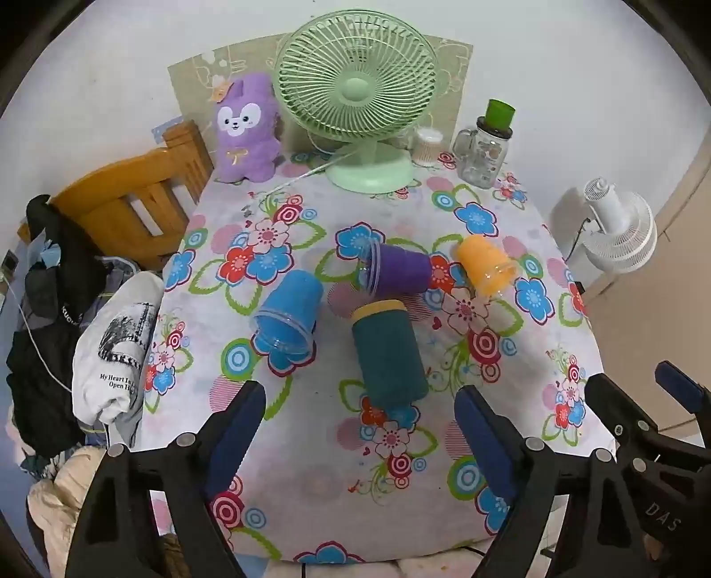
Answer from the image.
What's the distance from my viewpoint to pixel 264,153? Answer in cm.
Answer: roughly 43.7 centimeters
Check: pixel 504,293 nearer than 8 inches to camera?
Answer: no
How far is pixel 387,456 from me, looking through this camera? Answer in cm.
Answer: roughly 27.4 centimeters
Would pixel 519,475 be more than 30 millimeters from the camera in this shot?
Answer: yes
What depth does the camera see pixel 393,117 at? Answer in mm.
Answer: roughly 301 millimeters
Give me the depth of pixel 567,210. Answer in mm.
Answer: roughly 697 millimeters
